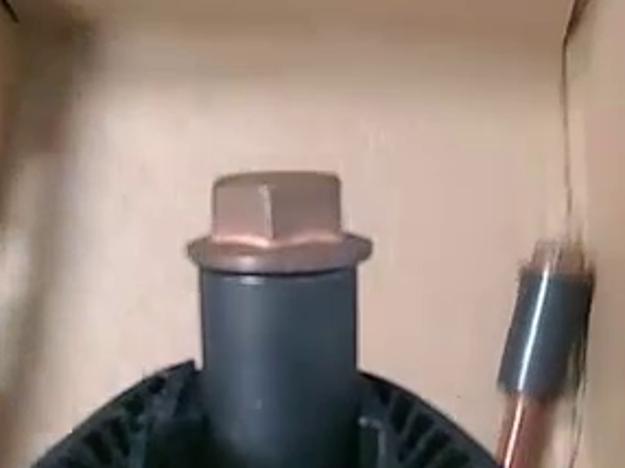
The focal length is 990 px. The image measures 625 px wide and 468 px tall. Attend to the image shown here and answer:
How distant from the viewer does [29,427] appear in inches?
11.05

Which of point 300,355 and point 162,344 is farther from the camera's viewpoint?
point 162,344

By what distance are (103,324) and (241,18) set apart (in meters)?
0.100

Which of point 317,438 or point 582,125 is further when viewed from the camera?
point 582,125

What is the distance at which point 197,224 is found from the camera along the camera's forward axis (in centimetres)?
29.0

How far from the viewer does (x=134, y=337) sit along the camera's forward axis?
284 millimetres

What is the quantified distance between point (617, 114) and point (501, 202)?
0.041 m

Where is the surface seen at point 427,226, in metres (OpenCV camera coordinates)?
(0.033, -0.002, 0.281)

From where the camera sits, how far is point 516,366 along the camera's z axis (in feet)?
0.857

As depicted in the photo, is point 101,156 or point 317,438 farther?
point 101,156

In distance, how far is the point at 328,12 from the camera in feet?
0.969

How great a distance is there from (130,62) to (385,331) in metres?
0.114

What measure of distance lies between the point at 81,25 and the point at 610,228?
0.556ft

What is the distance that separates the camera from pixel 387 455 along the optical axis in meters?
0.111

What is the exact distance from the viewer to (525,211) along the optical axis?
27.8cm

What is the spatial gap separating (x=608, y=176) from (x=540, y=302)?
3.8 cm

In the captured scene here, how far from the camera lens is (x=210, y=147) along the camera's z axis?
0.296 meters

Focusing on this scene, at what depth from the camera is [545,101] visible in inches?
11.27

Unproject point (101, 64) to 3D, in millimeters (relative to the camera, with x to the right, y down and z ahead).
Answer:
(-65, -52, 307)

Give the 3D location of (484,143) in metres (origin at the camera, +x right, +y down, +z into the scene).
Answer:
(0.050, -0.026, 0.285)

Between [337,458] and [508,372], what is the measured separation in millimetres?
155
